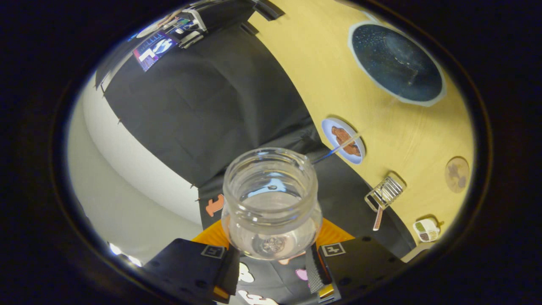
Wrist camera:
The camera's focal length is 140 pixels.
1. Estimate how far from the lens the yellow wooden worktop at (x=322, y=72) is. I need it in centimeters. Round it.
29 cm.
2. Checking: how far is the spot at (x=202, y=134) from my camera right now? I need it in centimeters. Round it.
126 cm.
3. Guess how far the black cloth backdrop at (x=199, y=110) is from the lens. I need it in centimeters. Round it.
111 cm.
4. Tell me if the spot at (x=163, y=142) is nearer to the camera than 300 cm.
Yes.
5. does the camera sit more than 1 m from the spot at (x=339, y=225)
No.
